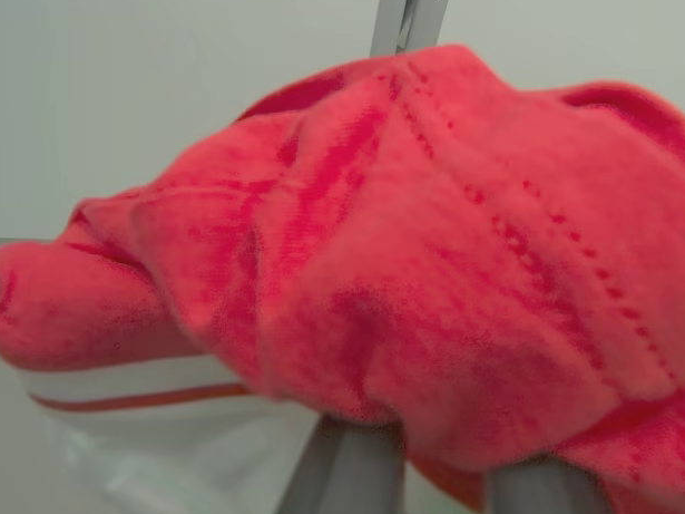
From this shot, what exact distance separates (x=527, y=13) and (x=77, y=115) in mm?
563

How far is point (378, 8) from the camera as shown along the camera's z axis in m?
0.632

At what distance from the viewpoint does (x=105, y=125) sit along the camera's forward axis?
690 mm

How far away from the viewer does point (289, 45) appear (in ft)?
2.128

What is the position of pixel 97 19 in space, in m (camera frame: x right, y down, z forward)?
(-0.264, -0.258, 0.610)

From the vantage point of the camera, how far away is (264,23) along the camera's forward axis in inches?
24.84

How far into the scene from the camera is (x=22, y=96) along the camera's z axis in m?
0.656

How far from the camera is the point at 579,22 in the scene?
661 mm

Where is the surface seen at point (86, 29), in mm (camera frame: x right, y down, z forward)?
(-277, -248, 615)

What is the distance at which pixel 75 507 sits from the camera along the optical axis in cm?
57.8

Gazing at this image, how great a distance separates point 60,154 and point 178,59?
0.193 metres

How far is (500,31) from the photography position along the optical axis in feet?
2.175

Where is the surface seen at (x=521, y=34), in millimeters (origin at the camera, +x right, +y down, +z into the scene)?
(233, -291, 666)

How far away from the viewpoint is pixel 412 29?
65.6cm
